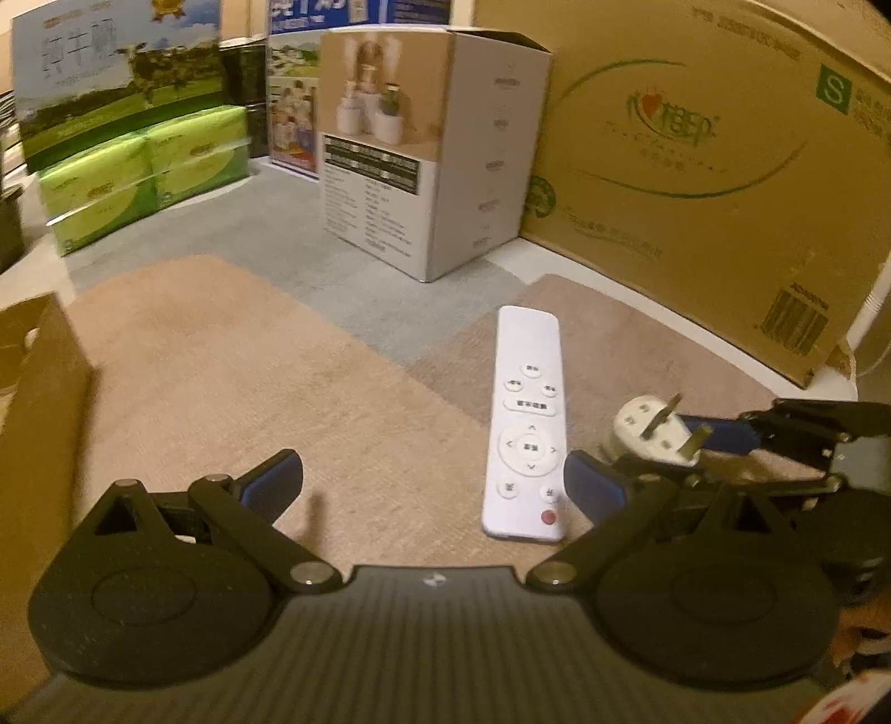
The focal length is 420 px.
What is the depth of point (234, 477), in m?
0.17
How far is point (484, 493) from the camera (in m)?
0.18
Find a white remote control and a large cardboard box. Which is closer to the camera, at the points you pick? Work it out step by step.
White remote control: pixel (524, 501), depth ≈ 17.3 cm
Large cardboard box: pixel (431, 116), depth ≈ 22.7 cm
Depths: 17.3 < 22.7
Closer: white remote control
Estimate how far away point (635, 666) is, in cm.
3.7
